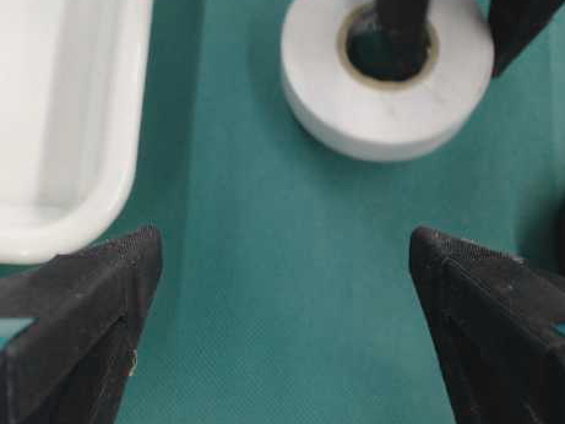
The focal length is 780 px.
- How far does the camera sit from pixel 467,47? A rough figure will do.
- Approx. 264 millimetres.
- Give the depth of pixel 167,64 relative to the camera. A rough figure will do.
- Approx. 289 millimetres.
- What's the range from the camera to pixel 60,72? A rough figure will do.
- Approx. 284 millimetres.
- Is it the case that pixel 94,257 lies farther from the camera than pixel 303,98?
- No.
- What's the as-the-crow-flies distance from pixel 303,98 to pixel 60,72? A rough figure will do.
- Approx. 91 millimetres.
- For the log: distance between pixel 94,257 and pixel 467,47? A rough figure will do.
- Approx. 171 millimetres.
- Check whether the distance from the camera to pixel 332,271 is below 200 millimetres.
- No.
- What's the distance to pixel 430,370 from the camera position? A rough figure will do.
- Approx. 261 millimetres.
